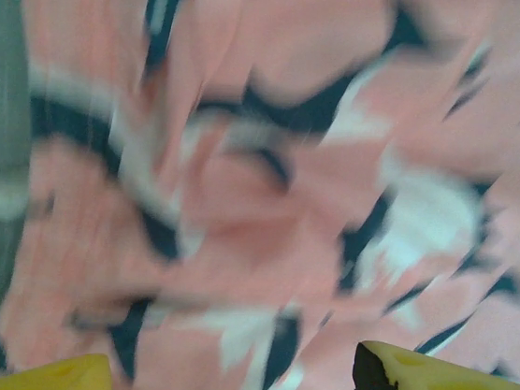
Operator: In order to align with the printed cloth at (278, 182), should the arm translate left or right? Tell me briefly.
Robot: Should be right.
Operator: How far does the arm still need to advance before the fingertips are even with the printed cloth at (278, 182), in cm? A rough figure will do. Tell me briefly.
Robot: About 10 cm.
